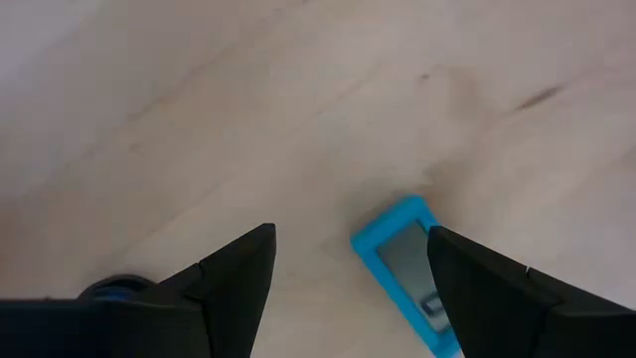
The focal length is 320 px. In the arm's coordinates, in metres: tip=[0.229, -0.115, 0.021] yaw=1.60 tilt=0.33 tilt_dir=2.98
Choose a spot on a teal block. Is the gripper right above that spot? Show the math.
Teal block: pixel (407, 270)
Spot straight below the gripper: (339, 223)
Offset right in the picture ≈ 0.027 m
Offset up in the picture ≈ -0.018 m
Picture right, in the arm's axes = (cos(yaw), sin(yaw)) = (cos(1.60), sin(1.60)) = (-0.029, 1.000)
Picture up, in the arm's axes = (-sin(yaw), cos(yaw)) = (-1.000, -0.029)
Move = offset right * picture right + offset up * picture up = 0.027 * (-0.029, 1.000) + (-0.018) * (-1.000, -0.029) = (0.017, 0.028) m
New position = tip + move = (0.229, -0.115) + (0.017, 0.028) = (0.246, -0.087) m
Length of the move = sqrt(0.017^2 + 0.028^2) = 0.033 m
Lined up (within 0.02 m)? 0.033 >= 0.02, so no
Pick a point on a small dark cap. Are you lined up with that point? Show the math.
Small dark cap: pixel (113, 289)
Spot straight below the gripper: (339, 223)
Offset right in the picture ≈ -0.097 m
Offset up in the picture ≈ -0.028 m
Picture right, in the arm's axes = (cos(yaw), sin(yaw)) = (cos(1.60), sin(1.60)) = (-0.029, 1.000)
Picture up, in the arm's axes = (-sin(yaw), cos(yaw)) = (-1.000, -0.029)
Move = offset right * picture right + offset up * picture up = -0.097 * (-0.029, 1.000) + (-0.028) * (-1.000, -0.029) = (0.031, -0.096) m
New position = tip + move = (0.229, -0.115) + (0.031, -0.096) = (0.260, -0.211) m
Length of the move = sqrt(0.031^2 + (-0.096)^2) = 0.101 m
Lined up (within 0.02 m)? 0.101 >= 0.02, so no
